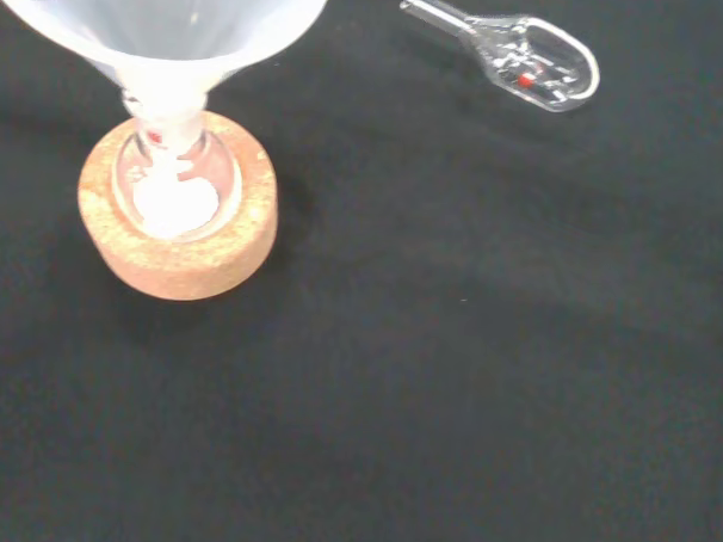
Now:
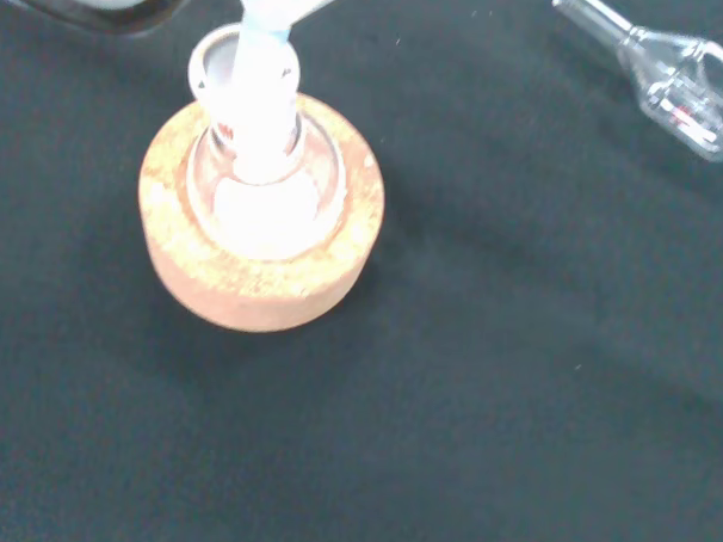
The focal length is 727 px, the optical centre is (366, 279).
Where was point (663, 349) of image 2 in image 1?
[521, 269]
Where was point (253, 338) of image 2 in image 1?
[190, 307]
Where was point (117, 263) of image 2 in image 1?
[76, 265]
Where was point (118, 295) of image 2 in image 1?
[80, 289]
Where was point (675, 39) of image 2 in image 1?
[504, 19]
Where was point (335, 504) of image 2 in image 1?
[268, 419]
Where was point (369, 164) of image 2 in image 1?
[261, 158]
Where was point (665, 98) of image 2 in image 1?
[507, 69]
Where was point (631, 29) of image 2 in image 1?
[467, 17]
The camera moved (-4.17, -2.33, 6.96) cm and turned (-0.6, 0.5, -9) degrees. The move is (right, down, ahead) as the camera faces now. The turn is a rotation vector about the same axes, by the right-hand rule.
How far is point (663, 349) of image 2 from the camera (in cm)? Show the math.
Match in image 1: (521, 269)
Lens distortion: small
Corrected for the turn = (521, 269) rotated by (0.6, -0.5, 9) degrees = (515, 285)
Disparity in x = 515 − 663 = -148 px
Pixels from centre = 515 − 366 = 149 px
Depth = (focal length × move right − pixels from centre × move ahead) ÷ disparity = (727 × (-4.17) − 149 × 6.96) ÷ (-148) = (-3031.59 − 1037.04) ÷ (-148) = -4068.63 ÷ (-148) = 27.5 cm
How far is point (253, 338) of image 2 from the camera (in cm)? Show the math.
Match in image 1: (190, 307)
Lens distortion: small
Corrected for the turn = (190, 307) rotated by (0.6, -0.5, 9) degrees = (182, 271)
Disparity in x = 182 − 253 = -71 px
Pixels from centre = 182 − 366 = -184 px
Depth = (focal length × move right − pixels from centre × move ahead) ÷ disparity = (727 × (-4.17) − (-184) × 6.96) ÷ (-71) = (-3031.59 − (-1280.64)) ÷ (-71) = -1750.95 ÷ (-71) = 24.7 cm
